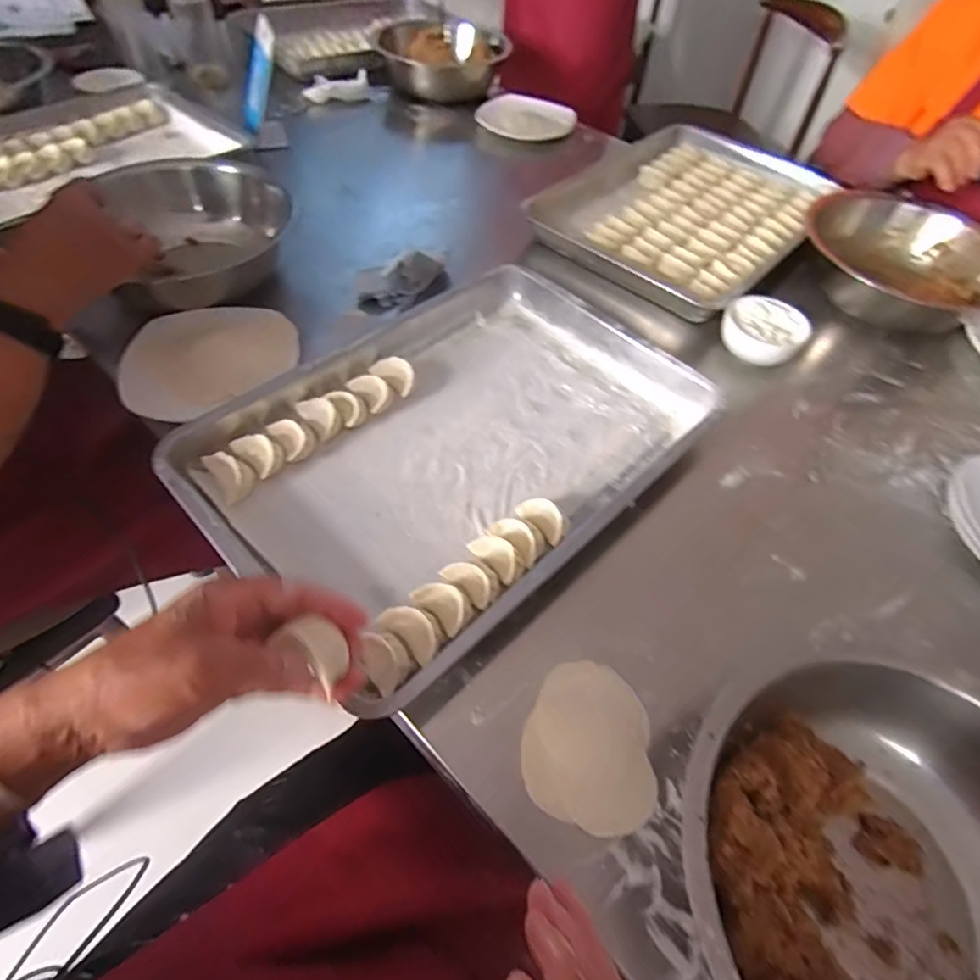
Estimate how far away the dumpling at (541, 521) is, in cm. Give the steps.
Edges: (519, 504), (561, 540)
Real size: about 5.2 cm
Size in pixels = sqrt((561 - 519)^2 + (540 - 504)^2) = 55 px
Focal length: about 540 px
Depth = focal length * real size / size in pixels = 540 * 5.2 / 55 = 51.1 cm
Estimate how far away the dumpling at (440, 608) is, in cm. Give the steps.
Edges: (419, 587), (461, 629)
Real size: about 5.0 cm
Size in pixels = sqrt((461 - 419)^2 + (629 - 587)^2) = 59 px
Depth = focal length * real size / size in pixels = 540 * 5.0 / 59 = 45.8 cm
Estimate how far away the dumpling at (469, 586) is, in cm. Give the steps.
Edges: (447, 565), (491, 602)
Real size: about 5.0 cm
Size in pixels = sqrt((491 - 447)^2 + (602 - 565)^2) = 57 px
Depth = focal length * real size / size in pixels = 540 * 5.0 / 57 = 47.4 cm
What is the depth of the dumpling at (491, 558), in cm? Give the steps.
Edges: (471, 541), (512, 582)
Real size: about 5.2 cm
Size in pixels = sqrt((512 - 471)^2 + (582 - 541)^2) = 58 px
Depth = focal length * real size / size in pixels = 540 * 5.2 / 58 = 48.4 cm
